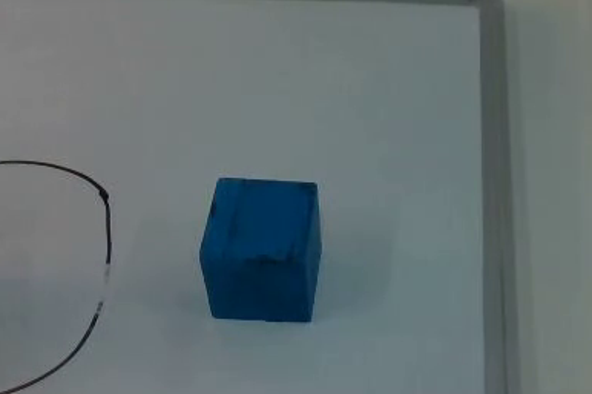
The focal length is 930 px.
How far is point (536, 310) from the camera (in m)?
0.475
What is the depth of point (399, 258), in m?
0.490
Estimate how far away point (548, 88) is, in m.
0.585
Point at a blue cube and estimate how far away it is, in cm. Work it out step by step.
Position in the image: (261, 246)
Edges: (257, 319), (264, 179)
Apparent span = sqrt((264 - 257)**2 + (319 - 179)**2) = 140 px
Actual span ~ 6.8 cm
Depth = focal length * actual span / apparent span = 930 * 6.8 / 140 = 45.2 cm
